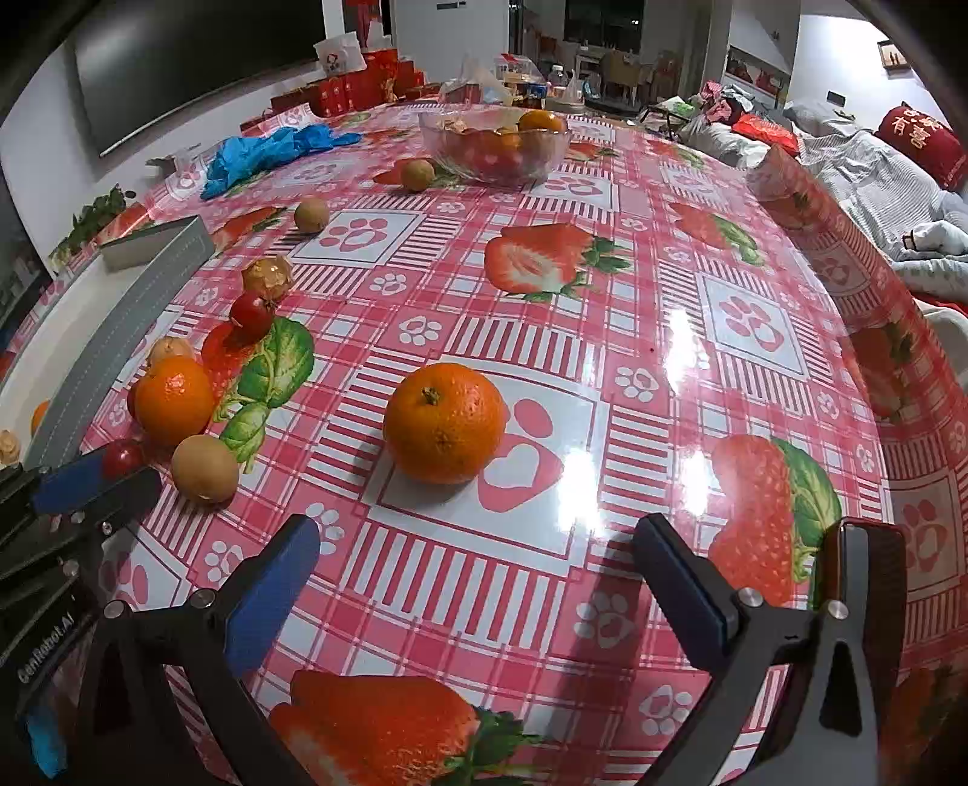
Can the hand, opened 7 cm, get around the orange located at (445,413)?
yes
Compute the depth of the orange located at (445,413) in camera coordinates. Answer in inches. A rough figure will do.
4 in
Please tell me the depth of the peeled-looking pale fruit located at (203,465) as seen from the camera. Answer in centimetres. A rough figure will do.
10 cm
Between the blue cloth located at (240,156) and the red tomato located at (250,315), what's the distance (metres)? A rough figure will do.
0.36 m
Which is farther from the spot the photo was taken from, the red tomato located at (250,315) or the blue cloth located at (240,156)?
the blue cloth
